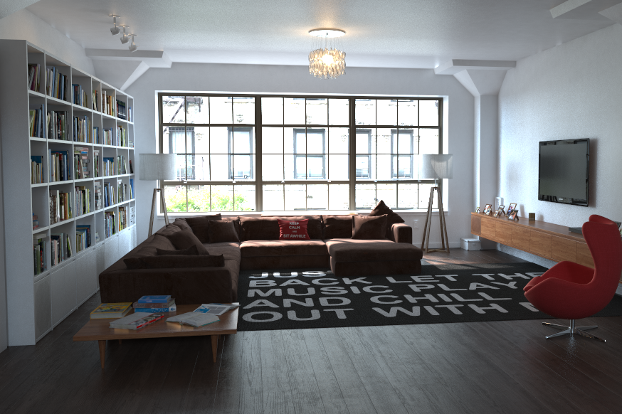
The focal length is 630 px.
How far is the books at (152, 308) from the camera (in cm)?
509.0
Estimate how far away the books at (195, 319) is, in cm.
474.3
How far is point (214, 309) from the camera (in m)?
5.09
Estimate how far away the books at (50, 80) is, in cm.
566.4
